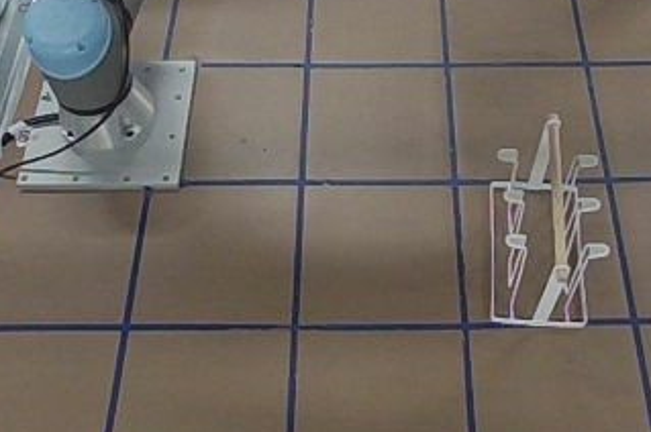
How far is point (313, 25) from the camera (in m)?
1.35
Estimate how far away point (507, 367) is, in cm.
103.2
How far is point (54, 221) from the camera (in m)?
1.15
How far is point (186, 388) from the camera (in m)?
1.02
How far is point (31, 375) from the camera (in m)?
1.03
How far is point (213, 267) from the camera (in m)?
1.11
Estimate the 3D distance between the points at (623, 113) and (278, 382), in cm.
70.8
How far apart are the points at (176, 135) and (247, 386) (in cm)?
43.6
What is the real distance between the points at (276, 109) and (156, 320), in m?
0.41
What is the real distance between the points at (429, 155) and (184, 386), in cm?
51.1
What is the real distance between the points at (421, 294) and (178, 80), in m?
0.56
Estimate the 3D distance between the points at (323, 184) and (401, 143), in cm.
14.5
